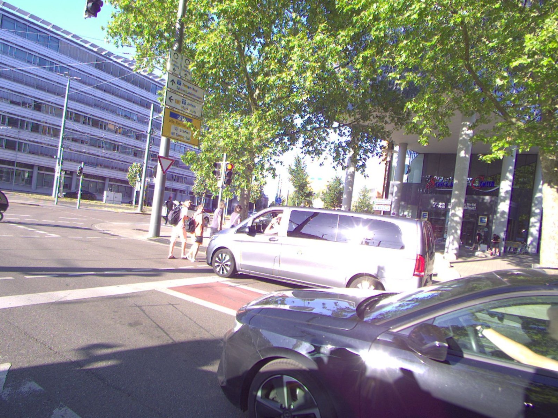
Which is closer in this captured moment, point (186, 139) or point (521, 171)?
point (186, 139)

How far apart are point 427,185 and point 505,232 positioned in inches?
391

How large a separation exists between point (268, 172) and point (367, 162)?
22.0 feet

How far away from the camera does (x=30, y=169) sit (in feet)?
175

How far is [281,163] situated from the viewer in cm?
1593

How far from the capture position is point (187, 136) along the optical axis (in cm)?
1528

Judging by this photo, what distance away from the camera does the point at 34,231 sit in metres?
11.8

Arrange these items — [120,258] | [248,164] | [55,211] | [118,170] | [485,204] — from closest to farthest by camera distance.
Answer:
[120,258] → [248,164] → [55,211] → [485,204] → [118,170]

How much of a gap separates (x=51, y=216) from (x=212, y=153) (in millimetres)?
9909

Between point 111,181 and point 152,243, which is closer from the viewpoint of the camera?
point 152,243

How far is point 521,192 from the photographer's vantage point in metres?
34.2

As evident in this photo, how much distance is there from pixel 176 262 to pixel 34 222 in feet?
30.3

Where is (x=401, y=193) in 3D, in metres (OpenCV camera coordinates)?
(12.41, -1.50, 35.55)

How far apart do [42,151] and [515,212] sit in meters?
64.2

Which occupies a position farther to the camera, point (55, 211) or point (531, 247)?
point (531, 247)

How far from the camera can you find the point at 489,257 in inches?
1001

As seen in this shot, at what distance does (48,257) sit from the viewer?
301 inches

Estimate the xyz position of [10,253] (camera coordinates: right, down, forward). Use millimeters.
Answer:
(-6017, 967, 7466)

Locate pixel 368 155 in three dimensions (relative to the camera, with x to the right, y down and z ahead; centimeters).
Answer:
(583, -334, 2287)

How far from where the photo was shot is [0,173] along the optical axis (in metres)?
54.0

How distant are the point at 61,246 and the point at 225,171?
5880 millimetres

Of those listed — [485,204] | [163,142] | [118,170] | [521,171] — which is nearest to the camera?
[485,204]

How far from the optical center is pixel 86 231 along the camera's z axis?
14194 mm
